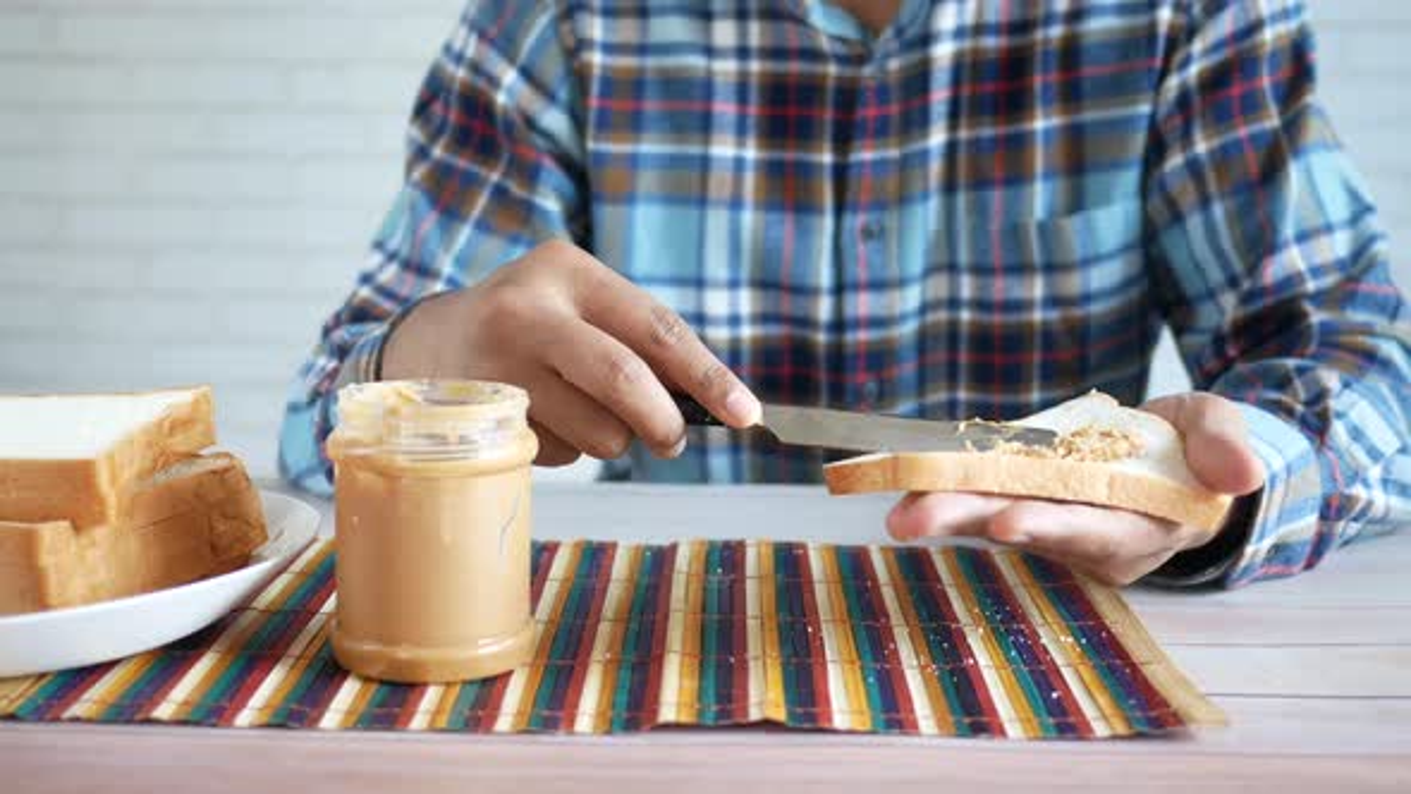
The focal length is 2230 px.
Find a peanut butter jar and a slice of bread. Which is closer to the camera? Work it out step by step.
Peanut butter jar: at (431, 529), depth ≈ 72.3 cm
Slice of bread: at (1063, 469), depth ≈ 79.7 cm
Depths: 72.3 < 79.7
Closer to the camera: peanut butter jar
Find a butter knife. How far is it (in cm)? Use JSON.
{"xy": [874, 429], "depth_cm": 81.8}
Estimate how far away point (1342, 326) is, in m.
1.039
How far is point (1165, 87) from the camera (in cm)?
113.7
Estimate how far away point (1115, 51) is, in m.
1.143
